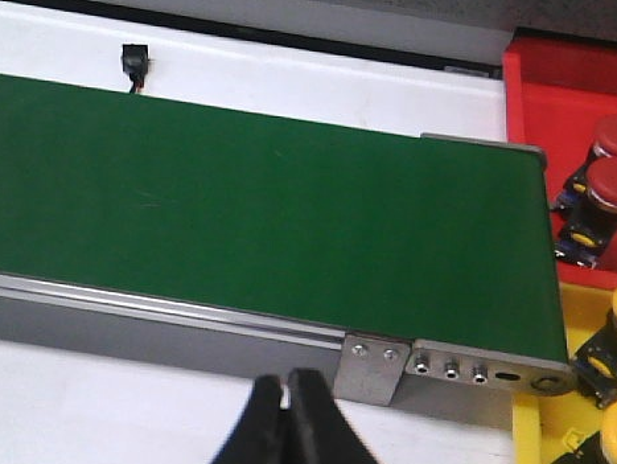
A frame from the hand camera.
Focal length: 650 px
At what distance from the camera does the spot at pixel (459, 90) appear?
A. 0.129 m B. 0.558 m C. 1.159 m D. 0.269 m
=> B
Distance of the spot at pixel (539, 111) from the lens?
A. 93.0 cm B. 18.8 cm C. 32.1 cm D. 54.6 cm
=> D
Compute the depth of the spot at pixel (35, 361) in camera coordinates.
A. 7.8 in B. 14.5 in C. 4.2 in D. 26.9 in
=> B
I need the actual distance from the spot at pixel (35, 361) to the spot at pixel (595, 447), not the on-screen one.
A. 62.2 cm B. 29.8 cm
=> B
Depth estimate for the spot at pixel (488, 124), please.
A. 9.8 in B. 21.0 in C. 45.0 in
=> B
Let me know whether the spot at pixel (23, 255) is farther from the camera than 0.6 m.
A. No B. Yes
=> A
